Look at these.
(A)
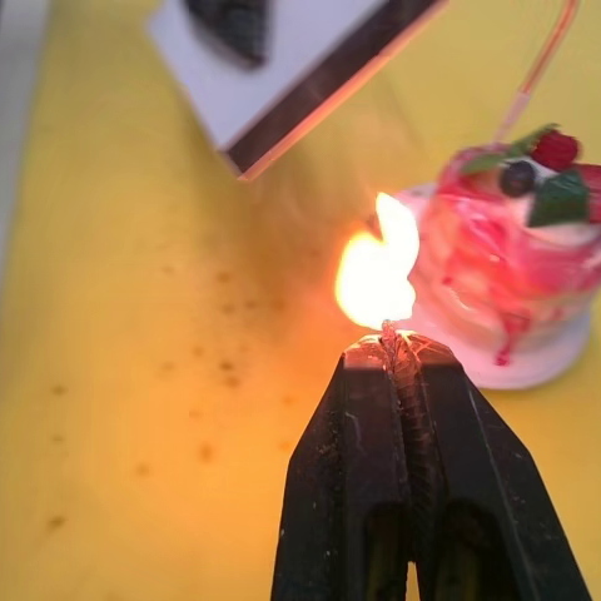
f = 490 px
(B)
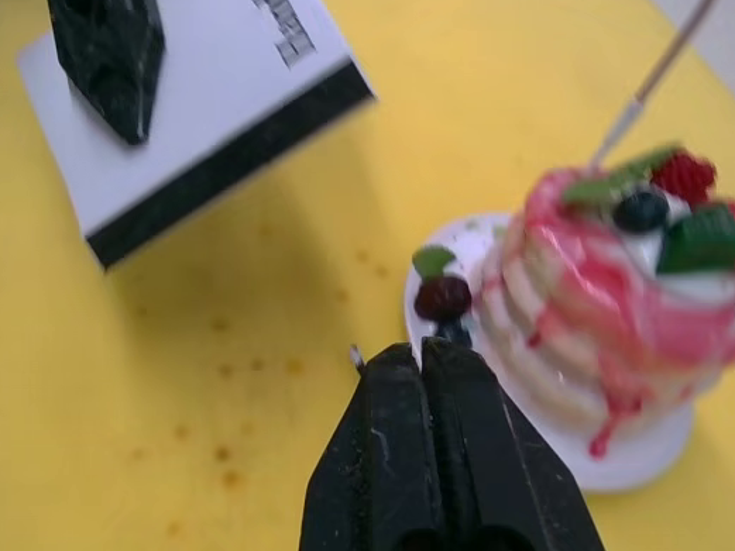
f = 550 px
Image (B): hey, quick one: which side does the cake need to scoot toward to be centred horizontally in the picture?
left

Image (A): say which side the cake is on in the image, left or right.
right

